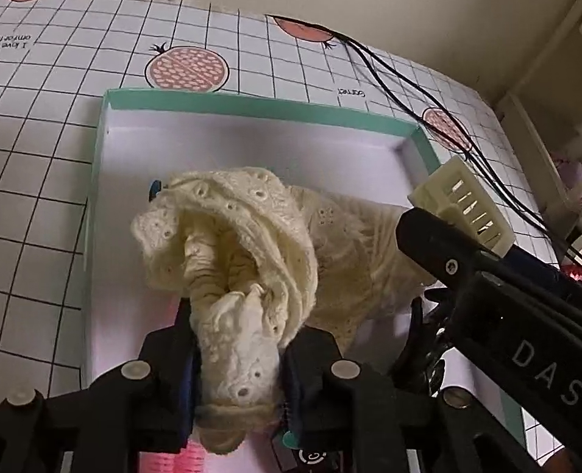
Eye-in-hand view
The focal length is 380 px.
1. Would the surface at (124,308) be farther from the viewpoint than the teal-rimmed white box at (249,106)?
No.
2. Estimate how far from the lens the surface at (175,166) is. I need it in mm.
209
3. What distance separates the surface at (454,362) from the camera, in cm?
21.8
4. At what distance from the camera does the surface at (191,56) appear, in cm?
26.8
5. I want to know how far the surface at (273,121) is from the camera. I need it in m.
0.241
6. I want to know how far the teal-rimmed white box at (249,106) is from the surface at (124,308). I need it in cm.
14.5
